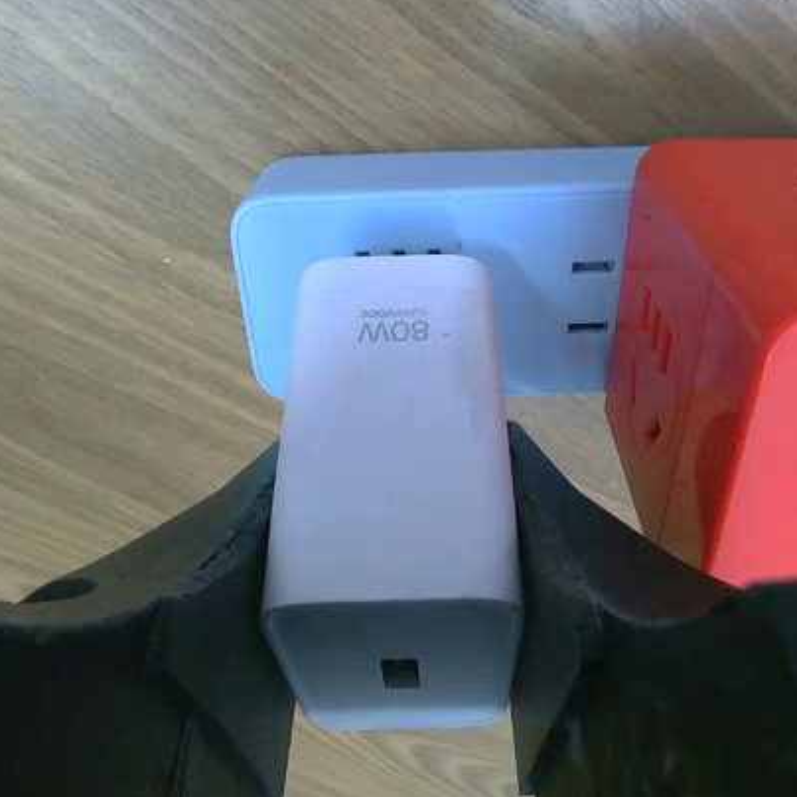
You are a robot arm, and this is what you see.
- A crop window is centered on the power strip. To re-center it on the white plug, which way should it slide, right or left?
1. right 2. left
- 2
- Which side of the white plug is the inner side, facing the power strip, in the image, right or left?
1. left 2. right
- 2
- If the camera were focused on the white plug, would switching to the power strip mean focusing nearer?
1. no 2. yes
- 1
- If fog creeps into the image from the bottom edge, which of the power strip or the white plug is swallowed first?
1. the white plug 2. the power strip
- 1
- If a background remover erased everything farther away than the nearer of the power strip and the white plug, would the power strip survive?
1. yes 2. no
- 2
